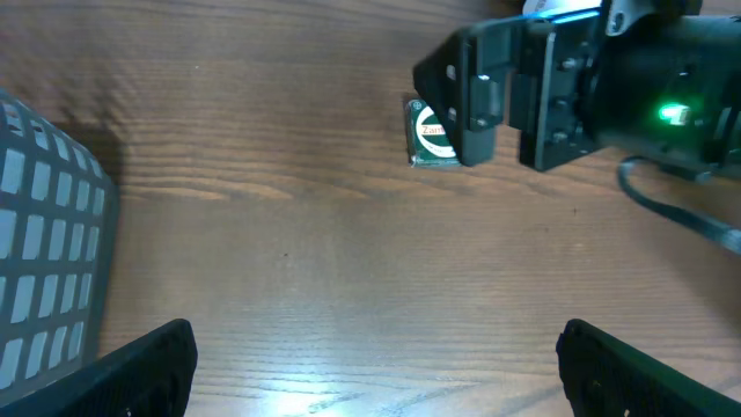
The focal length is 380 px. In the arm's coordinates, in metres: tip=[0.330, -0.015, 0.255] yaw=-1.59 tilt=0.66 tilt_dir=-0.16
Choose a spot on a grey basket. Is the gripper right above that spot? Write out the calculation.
Grey basket: pixel (58, 190)
Spot straight below the gripper: (341, 299)
Offset right in the image: about -0.193 m
Offset up in the image: about 0.072 m
Image right, in the arm's axes = (cos(yaw), sin(yaw)) = (cos(-1.59), sin(-1.59)) = (-0.019, -1.000)
Image up, in the arm's axes = (-sin(yaw), cos(yaw)) = (1.000, -0.019)
Move = offset right * image right + offset up * image up = -0.193 * (-0.019, -1.000) + 0.072 * (1.000, -0.019) = (0.076, 0.192) m
New position = tip + move = (0.330, -0.015) + (0.076, 0.192) = (0.406, 0.177) m
Distance to move = sqrt(0.076^2 + 0.192^2) = 0.206 m
Lined up (within 0.02 m)? 0.206 >= 0.02, so no
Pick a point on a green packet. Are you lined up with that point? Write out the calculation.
Green packet: pixel (431, 150)
Spot straight below the gripper: (341, 299)
Offset right in the image: about 0.081 m
Offset up in the image: about 0.143 m
Image right, in the arm's axes = (cos(yaw), sin(yaw)) = (cos(-1.59), sin(-1.59)) = (-0.019, -1.000)
Image up, in the arm's axes = (-sin(yaw), cos(yaw)) = (1.000, -0.019)
Move = offset right * image right + offset up * image up = 0.081 * (-0.019, -1.000) + 0.143 * (1.000, -0.019) = (0.141, -0.084) m
New position = tip + move = (0.330, -0.015) + (0.141, -0.084) = (0.471, -0.099) m
Distance to move = sqrt(0.141^2 + (-0.084)^2) = 0.164 m
Lined up (within 0.02 m)? 0.164 >= 0.02, so no
